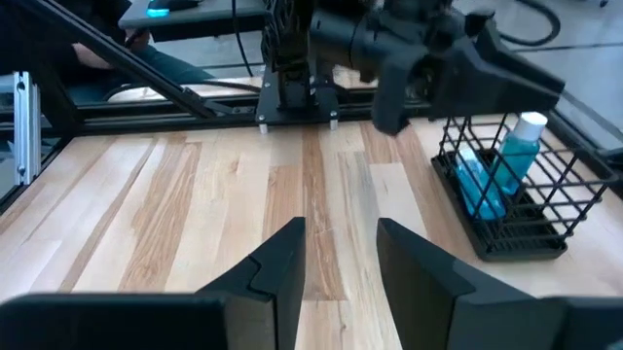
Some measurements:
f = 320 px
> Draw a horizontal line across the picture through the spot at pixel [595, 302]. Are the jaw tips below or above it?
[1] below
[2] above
2
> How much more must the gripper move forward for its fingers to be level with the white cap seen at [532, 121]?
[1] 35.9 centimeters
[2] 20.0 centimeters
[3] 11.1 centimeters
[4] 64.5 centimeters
2
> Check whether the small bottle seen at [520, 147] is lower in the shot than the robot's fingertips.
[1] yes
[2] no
2
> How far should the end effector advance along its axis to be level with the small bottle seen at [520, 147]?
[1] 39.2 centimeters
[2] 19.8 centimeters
2
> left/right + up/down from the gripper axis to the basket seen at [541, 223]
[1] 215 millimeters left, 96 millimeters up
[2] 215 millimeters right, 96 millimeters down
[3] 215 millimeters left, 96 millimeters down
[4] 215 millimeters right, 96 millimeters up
2
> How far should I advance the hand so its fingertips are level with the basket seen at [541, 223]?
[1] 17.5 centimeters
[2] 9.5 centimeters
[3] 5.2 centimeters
1
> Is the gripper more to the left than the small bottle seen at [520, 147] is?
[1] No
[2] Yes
2
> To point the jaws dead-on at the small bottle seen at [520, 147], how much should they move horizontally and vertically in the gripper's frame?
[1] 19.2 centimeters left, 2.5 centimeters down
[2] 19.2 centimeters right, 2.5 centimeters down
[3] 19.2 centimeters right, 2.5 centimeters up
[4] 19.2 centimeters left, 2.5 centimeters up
2
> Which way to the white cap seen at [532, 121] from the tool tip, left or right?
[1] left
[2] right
2
